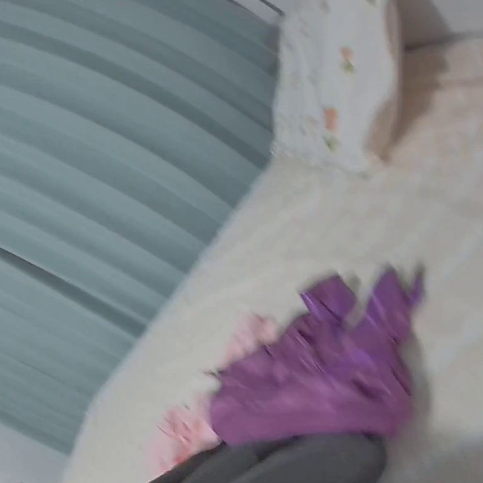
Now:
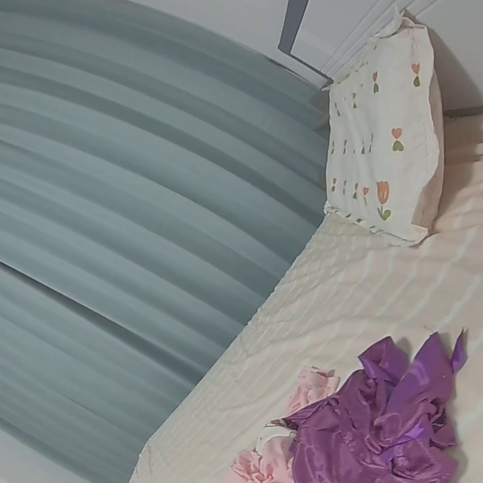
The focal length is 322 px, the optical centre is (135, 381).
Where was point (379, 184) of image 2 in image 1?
[326, 111]
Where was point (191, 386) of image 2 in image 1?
[133, 340]
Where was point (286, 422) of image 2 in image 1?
[221, 373]
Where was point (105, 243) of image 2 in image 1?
[42, 191]
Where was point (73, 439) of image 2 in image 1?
[21, 400]
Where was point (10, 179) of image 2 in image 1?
out of view
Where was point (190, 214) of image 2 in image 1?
[132, 157]
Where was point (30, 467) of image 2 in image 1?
out of view
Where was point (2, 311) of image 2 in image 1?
out of view
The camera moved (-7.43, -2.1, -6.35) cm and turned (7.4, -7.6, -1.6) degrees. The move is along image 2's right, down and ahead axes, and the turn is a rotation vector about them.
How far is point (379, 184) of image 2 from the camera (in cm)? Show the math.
In image 1: (326, 111)
Lens distortion: too large to triangulate
Depth by eye ≈ 48.5 cm
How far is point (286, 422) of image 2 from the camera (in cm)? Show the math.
In image 1: (221, 373)
Lens distortion: too large to triangulate
Depth by eye ≈ 57.1 cm
